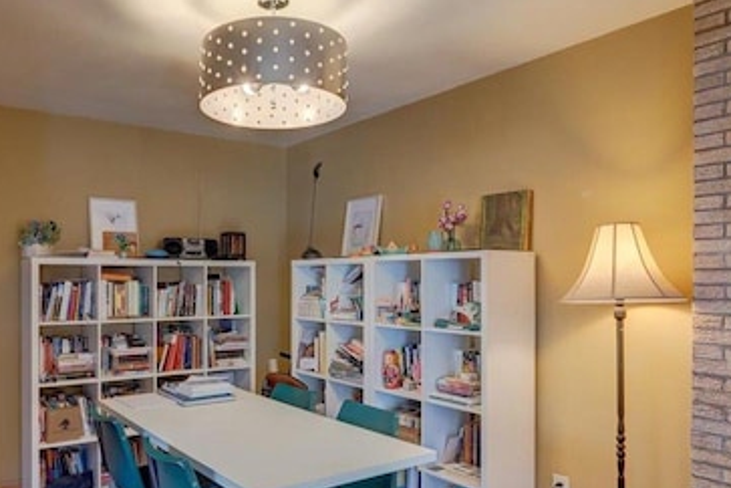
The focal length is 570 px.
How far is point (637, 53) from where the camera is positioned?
108 inches

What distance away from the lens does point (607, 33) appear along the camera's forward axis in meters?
2.82

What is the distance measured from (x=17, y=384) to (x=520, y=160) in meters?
3.22

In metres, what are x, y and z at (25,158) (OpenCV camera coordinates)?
(-2.16, -0.55, 3.40)

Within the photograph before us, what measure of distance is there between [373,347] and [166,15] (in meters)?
1.98

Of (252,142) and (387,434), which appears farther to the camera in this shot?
(252,142)

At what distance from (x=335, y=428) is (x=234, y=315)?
183 cm

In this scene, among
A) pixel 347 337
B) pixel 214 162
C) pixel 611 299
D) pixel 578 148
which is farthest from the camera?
pixel 214 162

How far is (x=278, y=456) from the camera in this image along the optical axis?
185 centimetres

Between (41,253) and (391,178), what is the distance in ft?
7.28

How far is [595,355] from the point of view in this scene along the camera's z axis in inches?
109

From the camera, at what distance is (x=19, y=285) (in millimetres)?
3330

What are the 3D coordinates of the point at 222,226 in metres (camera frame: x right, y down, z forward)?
(-1.11, -0.13, 4.32)

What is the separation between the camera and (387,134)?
152 inches

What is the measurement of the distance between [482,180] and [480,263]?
0.54 m

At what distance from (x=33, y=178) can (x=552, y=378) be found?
324cm

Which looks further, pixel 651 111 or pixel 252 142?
pixel 252 142

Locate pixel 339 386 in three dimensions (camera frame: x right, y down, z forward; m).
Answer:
(-0.18, 0.90, 3.55)

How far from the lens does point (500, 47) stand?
9.55 feet

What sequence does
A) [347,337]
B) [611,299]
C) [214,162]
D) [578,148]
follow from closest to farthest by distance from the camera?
[611,299]
[578,148]
[347,337]
[214,162]

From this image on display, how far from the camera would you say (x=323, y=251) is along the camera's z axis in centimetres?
435

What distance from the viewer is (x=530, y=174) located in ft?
10.1

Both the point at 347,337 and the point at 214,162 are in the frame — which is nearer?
the point at 347,337
